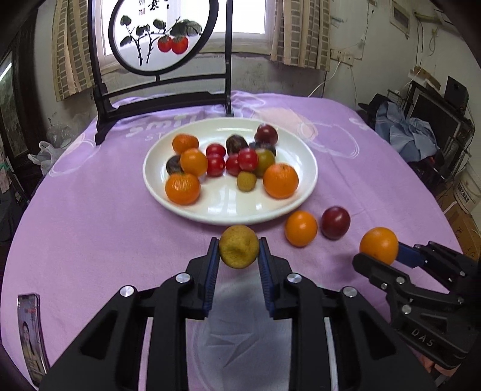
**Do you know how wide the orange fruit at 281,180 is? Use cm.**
around 4.4 cm

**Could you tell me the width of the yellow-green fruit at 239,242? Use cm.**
around 2.4 cm

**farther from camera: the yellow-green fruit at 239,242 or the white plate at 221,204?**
the white plate

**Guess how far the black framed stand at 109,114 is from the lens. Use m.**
around 0.375 m

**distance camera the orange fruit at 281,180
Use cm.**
around 21.6 cm

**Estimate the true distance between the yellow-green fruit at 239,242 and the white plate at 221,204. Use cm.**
around 12.7 cm

